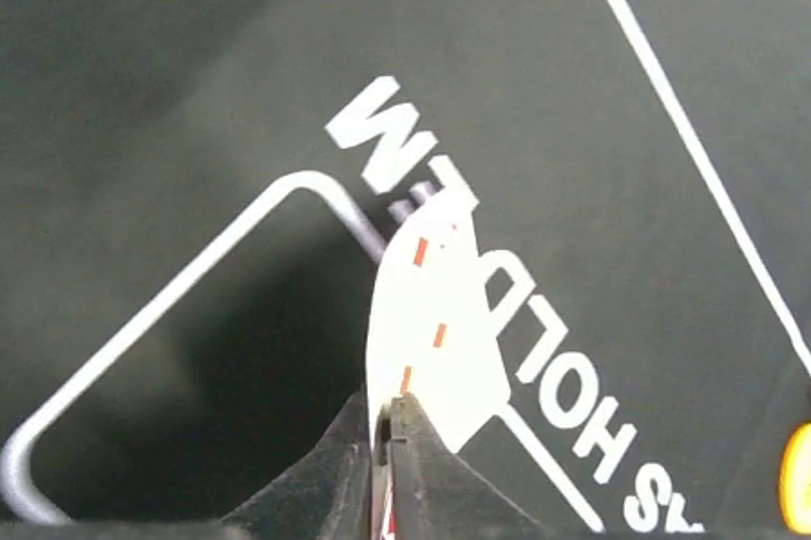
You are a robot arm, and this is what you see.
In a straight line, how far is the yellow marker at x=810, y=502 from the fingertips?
22.3 cm
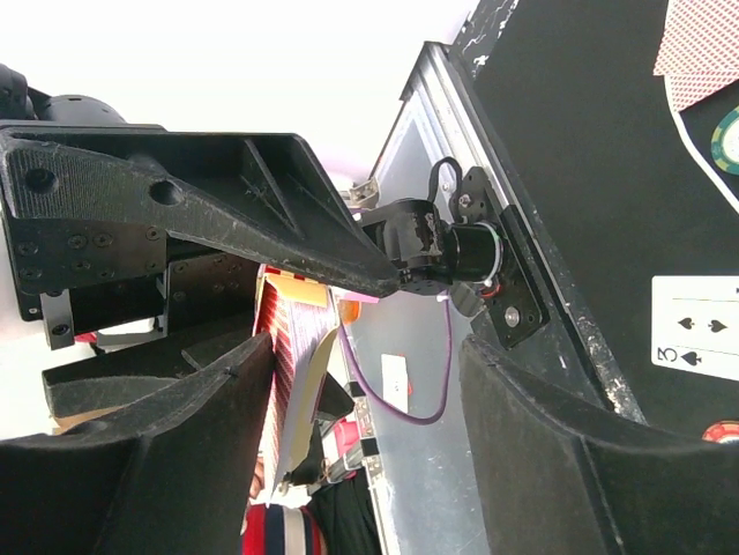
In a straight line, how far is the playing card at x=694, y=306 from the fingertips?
26.0 cm
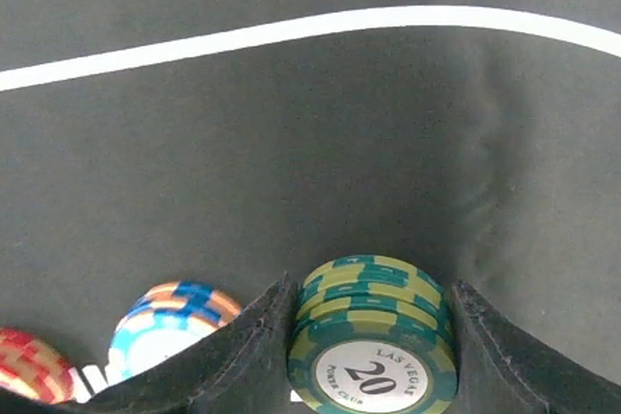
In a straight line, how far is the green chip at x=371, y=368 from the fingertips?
3.1 cm
